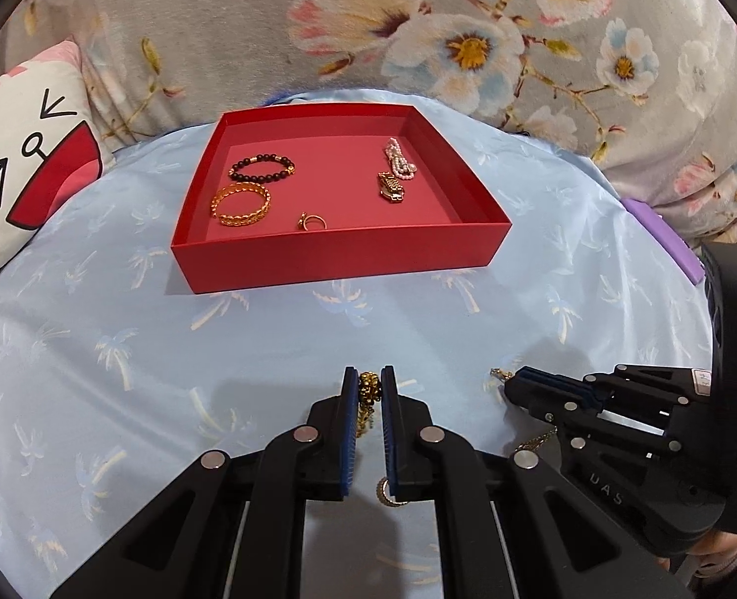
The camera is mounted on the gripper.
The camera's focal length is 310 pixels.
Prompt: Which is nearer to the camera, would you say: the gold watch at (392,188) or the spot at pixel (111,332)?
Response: the spot at pixel (111,332)

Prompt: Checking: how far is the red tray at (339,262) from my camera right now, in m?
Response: 0.204 m

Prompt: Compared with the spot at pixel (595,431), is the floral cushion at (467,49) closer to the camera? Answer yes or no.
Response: no

